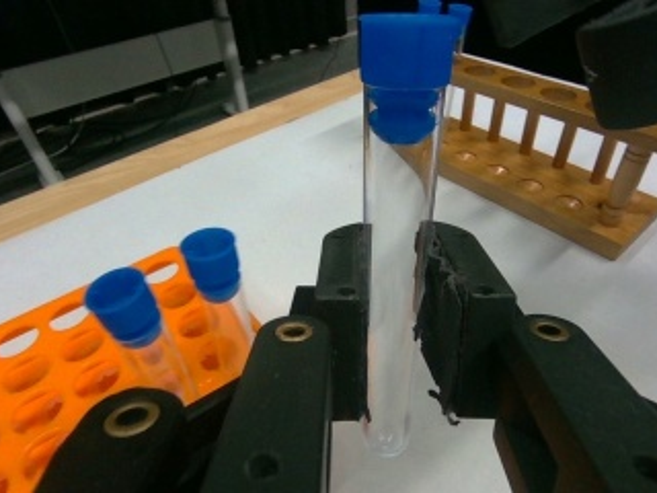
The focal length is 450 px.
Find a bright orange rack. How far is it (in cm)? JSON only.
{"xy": [9, 387], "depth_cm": 18.3}
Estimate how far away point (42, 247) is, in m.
0.322
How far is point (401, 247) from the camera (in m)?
0.079
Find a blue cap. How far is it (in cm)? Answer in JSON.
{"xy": [210, 251], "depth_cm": 13.0}
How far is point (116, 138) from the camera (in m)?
1.780
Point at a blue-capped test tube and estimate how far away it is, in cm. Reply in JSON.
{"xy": [409, 40], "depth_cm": 6.1}
